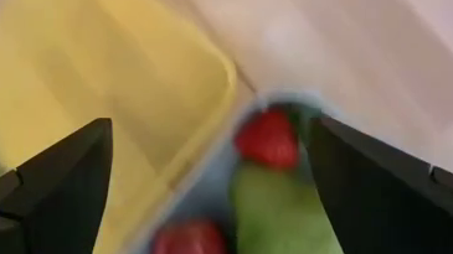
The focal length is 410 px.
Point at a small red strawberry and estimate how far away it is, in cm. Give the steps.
Position in the image: (267, 139)
Opposite edges: (255, 115), (280, 170)
Apparent size = √((280 − 255)² + (170 − 115)²) = 60 px
Actual size ≈ 3.2 cm
Depth = focal length × actual size / apparent size = 410 × 3.2 / 60 = 21.9 cm
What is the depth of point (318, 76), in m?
0.23
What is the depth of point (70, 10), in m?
0.27
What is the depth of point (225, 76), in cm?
24.9
